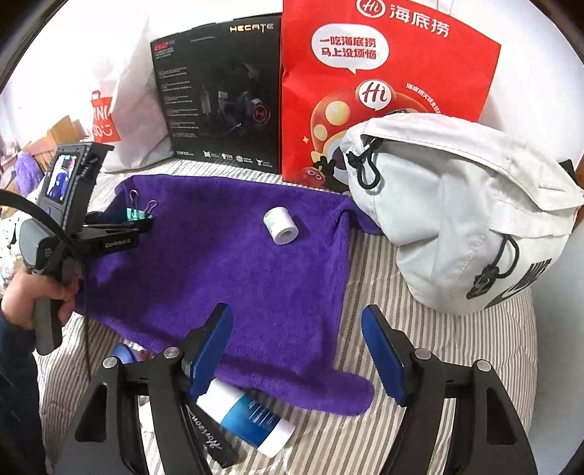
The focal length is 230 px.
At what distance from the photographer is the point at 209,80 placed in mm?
237

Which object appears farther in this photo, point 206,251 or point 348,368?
point 206,251

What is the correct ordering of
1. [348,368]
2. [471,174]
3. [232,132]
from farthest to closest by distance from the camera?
[232,132] > [348,368] > [471,174]

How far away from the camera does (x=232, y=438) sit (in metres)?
0.134

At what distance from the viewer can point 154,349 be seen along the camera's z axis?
14.9 centimetres

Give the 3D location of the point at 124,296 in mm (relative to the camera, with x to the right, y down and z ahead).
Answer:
(-196, 66, 206)

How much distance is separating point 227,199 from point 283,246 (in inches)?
3.83

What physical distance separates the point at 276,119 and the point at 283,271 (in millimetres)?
191

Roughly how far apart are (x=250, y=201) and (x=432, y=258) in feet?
0.697

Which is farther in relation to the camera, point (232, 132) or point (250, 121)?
point (232, 132)

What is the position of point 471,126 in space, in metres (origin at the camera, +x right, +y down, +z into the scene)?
(0.138, -0.089, 0.119)

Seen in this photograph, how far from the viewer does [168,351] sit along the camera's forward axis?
0.069 meters

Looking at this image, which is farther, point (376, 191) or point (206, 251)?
point (206, 251)

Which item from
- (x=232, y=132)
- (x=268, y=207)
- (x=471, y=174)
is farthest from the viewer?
(x=232, y=132)

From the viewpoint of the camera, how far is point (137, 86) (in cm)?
22.9

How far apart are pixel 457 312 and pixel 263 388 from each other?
0.657ft

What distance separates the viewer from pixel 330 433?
0.456 feet

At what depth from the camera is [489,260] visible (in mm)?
132

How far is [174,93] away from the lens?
26.2cm

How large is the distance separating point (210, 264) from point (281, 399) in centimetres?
15.5

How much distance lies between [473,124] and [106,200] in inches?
20.83

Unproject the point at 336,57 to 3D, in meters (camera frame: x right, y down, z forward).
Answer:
(0.041, -0.176, 0.168)

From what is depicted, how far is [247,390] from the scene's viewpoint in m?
0.163
